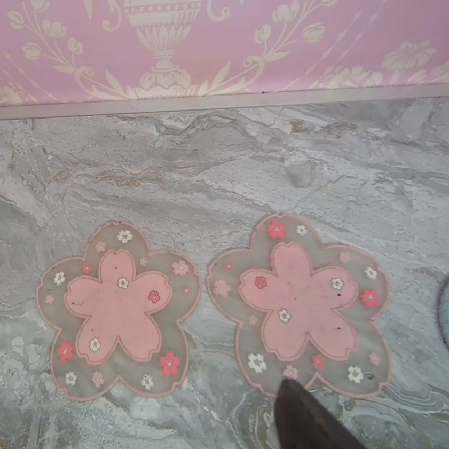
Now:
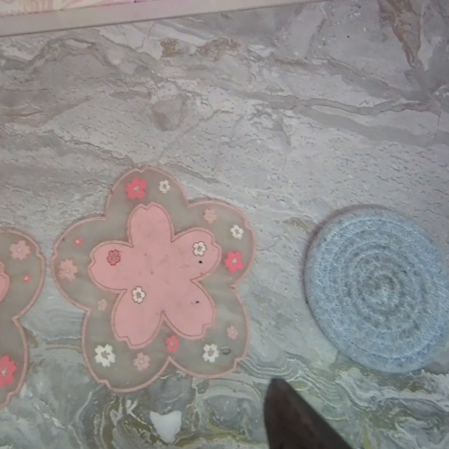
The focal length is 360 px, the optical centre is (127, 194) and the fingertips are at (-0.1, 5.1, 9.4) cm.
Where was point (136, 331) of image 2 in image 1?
[285, 346]
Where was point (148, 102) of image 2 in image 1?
[282, 165]
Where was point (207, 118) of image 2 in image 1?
[334, 180]
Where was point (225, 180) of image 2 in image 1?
[355, 230]
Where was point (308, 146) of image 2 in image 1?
[430, 210]
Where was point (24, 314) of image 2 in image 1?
[185, 320]
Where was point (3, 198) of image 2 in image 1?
[165, 227]
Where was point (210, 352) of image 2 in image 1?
[354, 374]
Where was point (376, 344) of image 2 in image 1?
out of view
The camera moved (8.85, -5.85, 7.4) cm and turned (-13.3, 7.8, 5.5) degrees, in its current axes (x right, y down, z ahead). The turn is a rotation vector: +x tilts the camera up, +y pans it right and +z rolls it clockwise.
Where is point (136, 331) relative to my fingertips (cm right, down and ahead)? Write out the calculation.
In image 1: (285, 346)
Lens distortion: small
Corrected for the turn = (285, 346) rotated by (13.3, -7.8, -5.5) degrees = (230, 238)
Parallax in x = 230 - 136 = 94 px
Pixels from centre = 230 - 127 = 103 px
Depth = (focal length * move right - pixels from centre * move ahead) / parallax = (360 * 8.85 - 103 * 7.4) / 94 = (3186 - 762.2) / 94 = 2423.8 / 94 = 25.8 cm
Right of the camera ≈ 0.7 cm
Down from the camera ≈ 9.2 cm
Offset = (right, down, depth) - fingertips = (0.7, 9.2, 25.8) - (-0.1, 5.1, 9.4) = (0.8, 4.1, 16.4) cm
Between the fingers? no
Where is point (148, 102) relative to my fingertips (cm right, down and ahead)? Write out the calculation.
In image 1: (282, 165)
Lens distortion: small
Corrected for the turn = (282, 165) rotated by (13.3, -7.8, -5.5) degrees = (225, 68)
Parallax in x = 225 - 148 = 77 px
Pixels from centre = 225 - 127 = 98 px
Depth = (focal length * move right - pixels from centre * move ahead) / parallax = (360 * 8.85 - 98 * 7.4) / 77 = (3186 - 725.2) / 77 = 2460.8 / 77 = 32.0 cm
Right of the camera ≈ 1.9 cm
Down from the camera ≈ -7.6 cm
Offset = (right, down, depth) - fingertips = (1.9, -7.6, 32.0) - (-0.1, 5.1, 9.4) = (2.0, -12.7, 22.6) cm
Between the fingers? no
